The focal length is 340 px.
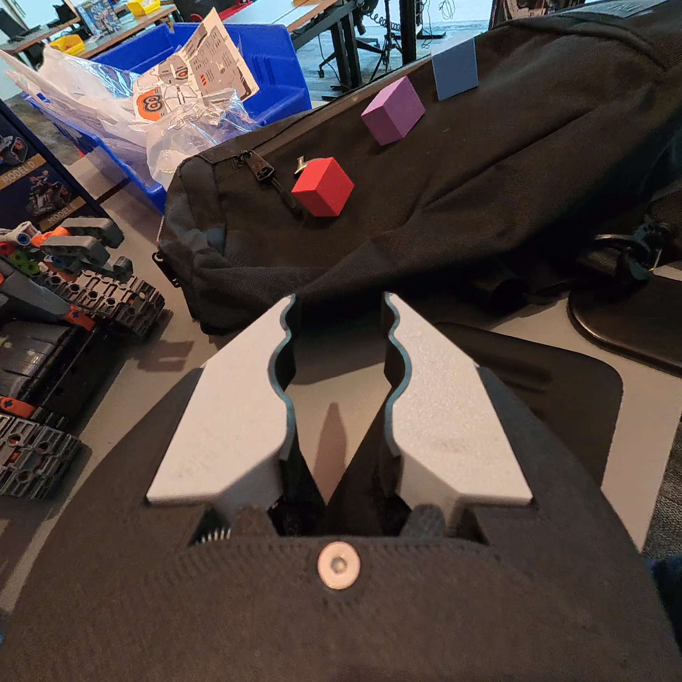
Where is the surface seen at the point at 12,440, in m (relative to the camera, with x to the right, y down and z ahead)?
(-0.190, 0.057, 0.197)

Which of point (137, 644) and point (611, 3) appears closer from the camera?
point (137, 644)

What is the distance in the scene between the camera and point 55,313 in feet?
0.737

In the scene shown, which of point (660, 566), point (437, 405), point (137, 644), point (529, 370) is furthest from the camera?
point (660, 566)

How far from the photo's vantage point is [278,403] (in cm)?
8.2

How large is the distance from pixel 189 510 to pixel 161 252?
0.650 feet

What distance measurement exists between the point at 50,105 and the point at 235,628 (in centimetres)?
51.0

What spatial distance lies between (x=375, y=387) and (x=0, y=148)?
14.48 inches

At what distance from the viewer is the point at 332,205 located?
21.6 cm

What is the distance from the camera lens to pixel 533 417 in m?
0.078

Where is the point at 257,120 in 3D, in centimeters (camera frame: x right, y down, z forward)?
(-8.4, -22.5, 33.5)

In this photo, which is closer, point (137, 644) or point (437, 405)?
point (137, 644)

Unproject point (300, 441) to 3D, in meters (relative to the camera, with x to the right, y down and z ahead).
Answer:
(-0.023, 0.058, 0.199)

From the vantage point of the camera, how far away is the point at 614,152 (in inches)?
6.36

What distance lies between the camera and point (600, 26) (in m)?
0.182

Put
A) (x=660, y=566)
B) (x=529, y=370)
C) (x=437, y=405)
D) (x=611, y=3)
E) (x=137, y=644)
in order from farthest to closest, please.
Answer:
(x=660, y=566) → (x=611, y=3) → (x=529, y=370) → (x=437, y=405) → (x=137, y=644)

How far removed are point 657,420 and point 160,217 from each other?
0.453 meters

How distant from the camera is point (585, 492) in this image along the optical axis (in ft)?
0.208

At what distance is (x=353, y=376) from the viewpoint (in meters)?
0.214

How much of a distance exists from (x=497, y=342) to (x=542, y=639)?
0.515 feet

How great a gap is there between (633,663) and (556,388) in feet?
0.440

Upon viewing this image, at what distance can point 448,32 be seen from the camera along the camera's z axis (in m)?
2.933

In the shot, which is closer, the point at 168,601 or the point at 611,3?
the point at 168,601
